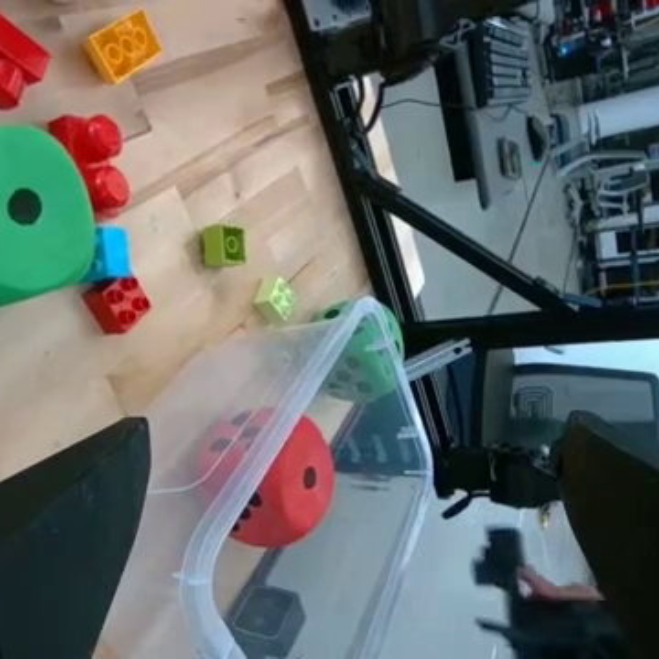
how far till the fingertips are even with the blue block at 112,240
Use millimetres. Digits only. 272
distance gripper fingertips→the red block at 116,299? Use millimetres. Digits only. 305
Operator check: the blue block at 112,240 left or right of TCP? left
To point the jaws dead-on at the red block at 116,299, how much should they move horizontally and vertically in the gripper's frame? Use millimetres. left 129, down 54
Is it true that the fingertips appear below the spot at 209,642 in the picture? no
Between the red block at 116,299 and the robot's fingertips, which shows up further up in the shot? the red block at 116,299
